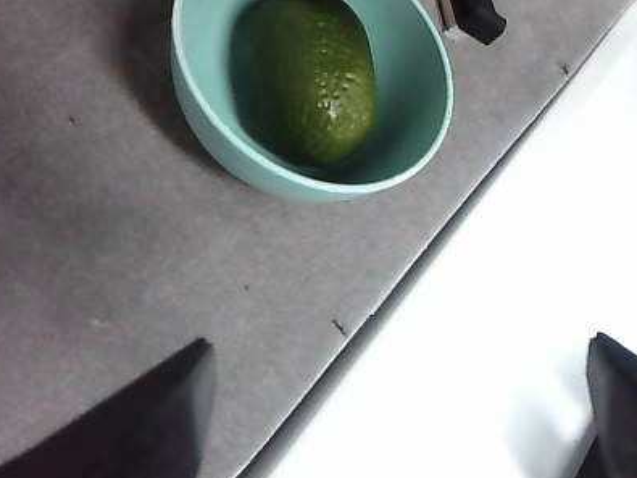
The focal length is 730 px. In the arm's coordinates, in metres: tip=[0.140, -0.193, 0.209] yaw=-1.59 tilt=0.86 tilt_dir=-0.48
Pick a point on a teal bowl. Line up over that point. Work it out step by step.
Teal bowl: pixel (197, 97)
Going straight down, the gripper lands at: (179, 426)
Offset right in the picture: about -0.017 m (measured parallel to the ground, though from here the point appears right of the landing spot)
Offset up in the picture: about 0.110 m
Picture right, in the arm's axes = (cos(yaw), sin(yaw)) = (cos(-1.59), sin(-1.59)) = (-0.019, -1.000)
Picture up, in the arm's axes = (-sin(yaw), cos(yaw)) = (1.000, -0.019)
Move = offset right * picture right + offset up * picture up = -0.017 * (-0.019, -1.000) + 0.110 * (1.000, -0.019) = (0.110, 0.015) m
Goal = tip + move = (0.140, -0.193) + (0.110, 0.015) = (0.250, -0.178) m
Distance to move = sqrt(0.110^2 + 0.015^2) = 0.111 m
Lined up to begin with (within 0.02 m)? 0.111 >= 0.02, so no
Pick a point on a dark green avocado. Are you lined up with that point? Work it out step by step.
Dark green avocado: pixel (308, 75)
Going straight down, the gripper lands at: (179, 426)
Offset right in the picture: about 0.024 m
Offset up in the picture: about 0.130 m
Picture right, in the arm's axes = (cos(yaw), sin(yaw)) = (cos(-1.59), sin(-1.59)) = (-0.019, -1.000)
Picture up, in the arm's axes = (-sin(yaw), cos(yaw)) = (1.000, -0.019)
Move = offset right * picture right + offset up * picture up = 0.024 * (-0.019, -1.000) + 0.130 * (1.000, -0.019) = (0.130, -0.026) m
Goal = tip + move = (0.140, -0.193) + (0.130, -0.026) = (0.270, -0.219) m
Distance to move = sqrt(0.130^2 + (-0.026)^2) = 0.133 m
Lined up (within 0.02 m)? 0.133 >= 0.02, so no
